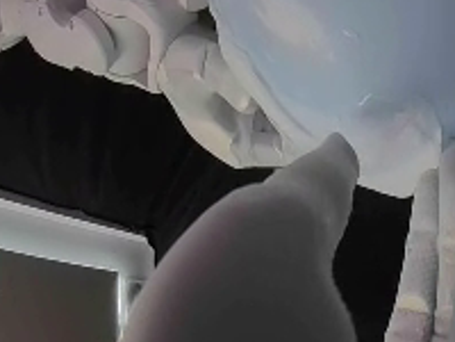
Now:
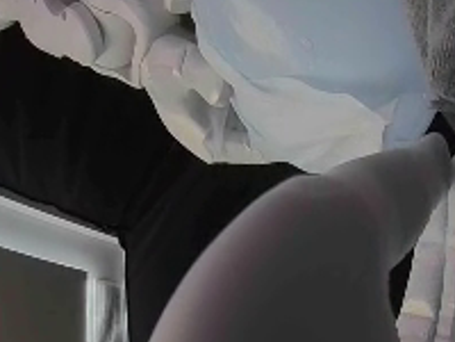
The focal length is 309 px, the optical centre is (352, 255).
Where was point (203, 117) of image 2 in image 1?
[229, 121]
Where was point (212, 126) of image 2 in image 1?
[239, 130]
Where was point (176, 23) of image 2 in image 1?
[193, 22]
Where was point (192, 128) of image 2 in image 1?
[217, 133]
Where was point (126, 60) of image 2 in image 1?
[141, 65]
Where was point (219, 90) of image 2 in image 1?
[246, 95]
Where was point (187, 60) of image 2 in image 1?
[209, 62]
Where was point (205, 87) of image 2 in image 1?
[230, 91]
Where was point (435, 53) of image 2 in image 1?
out of view
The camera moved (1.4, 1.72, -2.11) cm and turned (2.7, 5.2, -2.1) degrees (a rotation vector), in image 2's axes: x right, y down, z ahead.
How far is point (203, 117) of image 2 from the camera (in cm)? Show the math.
Match in image 1: (229, 121)
Lens distortion: too large to triangulate
Depth ≈ 24.7 cm
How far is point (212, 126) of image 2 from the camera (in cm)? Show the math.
Match in image 1: (239, 130)
Lens distortion: too large to triangulate
Depth ≈ 25.2 cm
